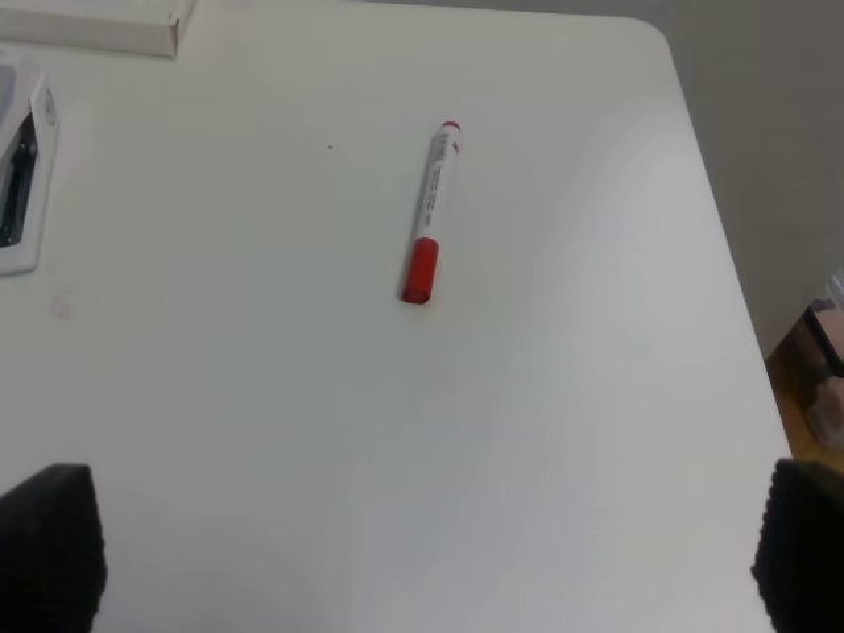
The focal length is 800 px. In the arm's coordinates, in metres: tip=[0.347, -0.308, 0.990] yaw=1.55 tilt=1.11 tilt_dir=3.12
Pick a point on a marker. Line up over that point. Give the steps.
Marker: pixel (430, 210)
Going straight down, the gripper lands: below the image
Error right in the image ≈ 0.014 m
Error up in the image ≈ 0.323 m
Image right, in the arm's axes = (cos(yaw), sin(yaw)) = (cos(1.55), sin(1.55)) = (0.021, 1.000)
Image up, in the arm's axes = (-sin(yaw), cos(yaw)) = (-1.000, 0.021)
Move = error right × image right + error up × image up = 0.014 × (0.021, 1.000) + 0.323 × (-1.000, 0.021) = (-0.323, 0.021) m
Goal = tip + move = (0.347, -0.308) + (-0.323, 0.021) = (0.024, -0.287) m
Length of the move = √((-0.323)² + 0.021²) = 0.324 m
Lined up to begin with (within 0.02 m)? 0.324 ≥ 0.02, so no
